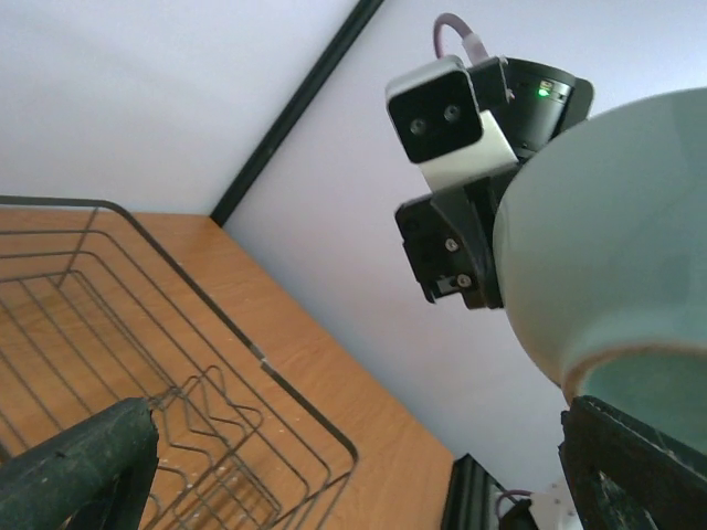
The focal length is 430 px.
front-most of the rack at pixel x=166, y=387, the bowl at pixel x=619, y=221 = The bowl.
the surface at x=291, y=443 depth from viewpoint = 55.7 centimetres.
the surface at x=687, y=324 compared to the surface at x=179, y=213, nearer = The surface at x=687, y=324.
